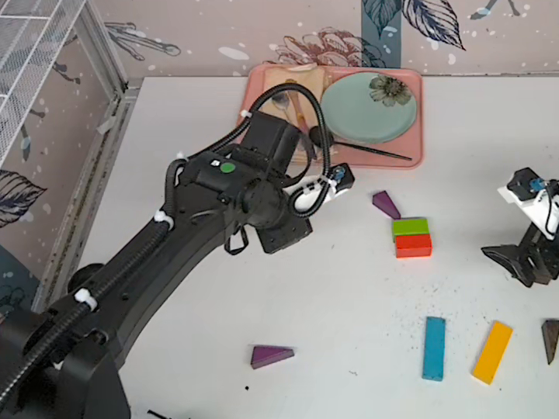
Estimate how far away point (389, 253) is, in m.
0.97
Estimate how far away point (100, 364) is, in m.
0.41
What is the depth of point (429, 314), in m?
0.90
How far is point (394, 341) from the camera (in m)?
0.88
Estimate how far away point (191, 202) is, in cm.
55.0
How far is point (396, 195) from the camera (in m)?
1.03
